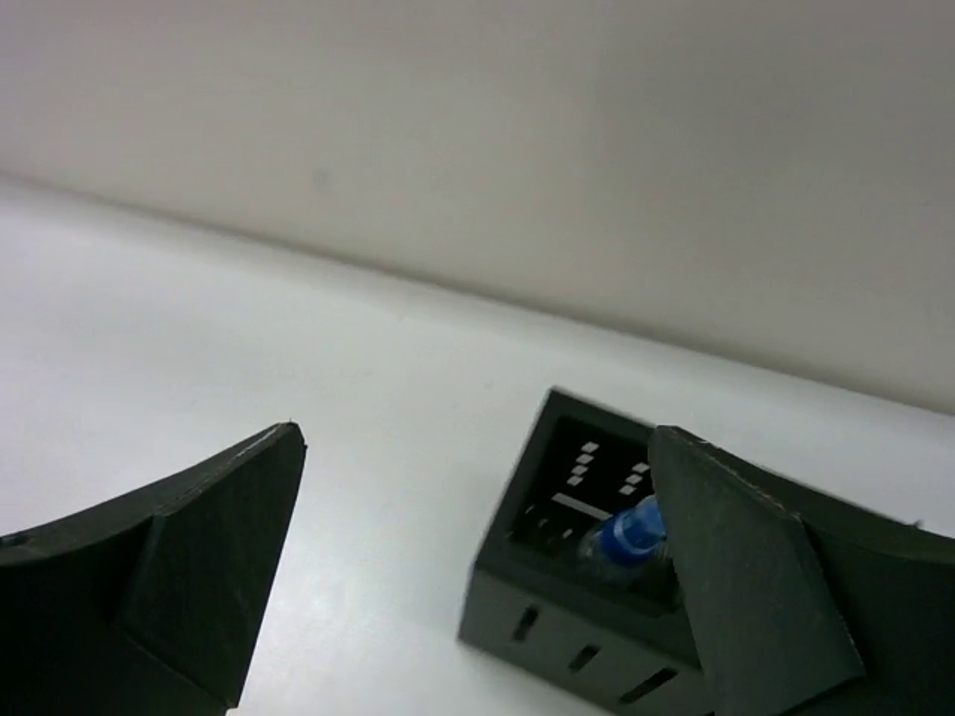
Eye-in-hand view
### Ignoring left-right and up-down, how far ahead of the fingers along the tool axis is the blue-capped bottle?
About 0.024 metres.

### The blue-capped bottle is on the left or the right of the end effector?
Right.

